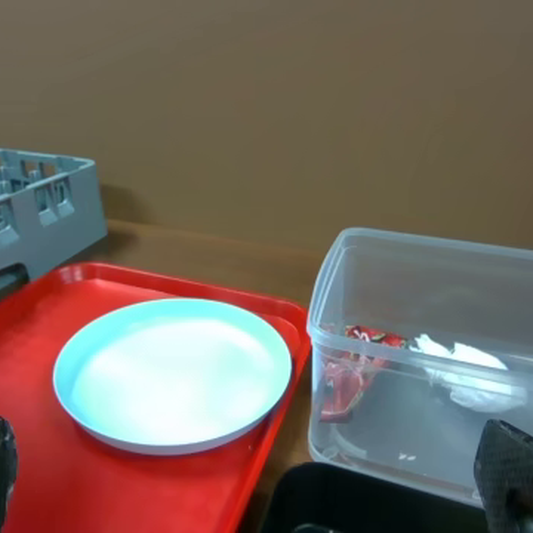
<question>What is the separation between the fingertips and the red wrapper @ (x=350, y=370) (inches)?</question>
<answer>7.8 in away.</answer>
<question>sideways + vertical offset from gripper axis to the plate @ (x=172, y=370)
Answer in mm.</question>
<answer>To line the gripper up with the plate @ (x=172, y=370) in its own frame, it should move 62 mm to the left and 172 mm down.</answer>
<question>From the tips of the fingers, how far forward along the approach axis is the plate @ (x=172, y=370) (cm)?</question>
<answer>Approx. 25.2 cm.</answer>
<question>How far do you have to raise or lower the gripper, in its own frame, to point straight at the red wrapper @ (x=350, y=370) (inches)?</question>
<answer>The TCP, moving up or down in the gripper's own frame to center on the red wrapper @ (x=350, y=370), needs to go 4.0 in down.</answer>
